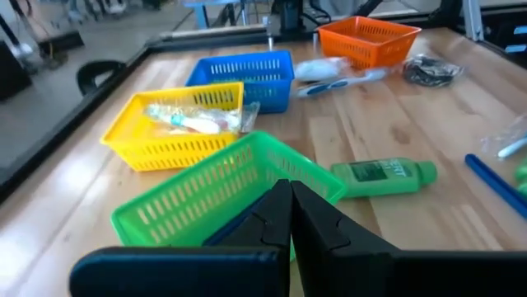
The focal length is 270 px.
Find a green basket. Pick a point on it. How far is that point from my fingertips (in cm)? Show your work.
Where the fingertips would meet: at (290, 197), depth ≈ 11.0 cm
Green basket: at (176, 214), depth ≈ 23.8 cm
Forward = object depth - fingertip depth = 23.8 - 11.0 = 12.8 cm
Right of the fingertips ≈ -8.9 cm
Down from the fingertips ≈ 3.8 cm
Straight-line distance = √(forward² + right² + down²) = √(12.8² + (-8.9)² + 3.8²) = 16.0 cm
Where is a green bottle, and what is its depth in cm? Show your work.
Position in the image: (396, 176)
Opposite edges: (383, 159), (386, 194)
Size in the image = √((386 - 383)² + (194 - 159)²) = 35 px
Actual size ≈ 3.5 cm
Depth = focal length · actual size / size in the image = 270 · 3.5 / 35 = 27.0 cm
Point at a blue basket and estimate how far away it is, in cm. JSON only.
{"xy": [262, 69], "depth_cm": 45.3}
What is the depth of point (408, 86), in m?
0.427
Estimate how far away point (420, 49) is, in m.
0.543
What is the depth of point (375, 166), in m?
0.262
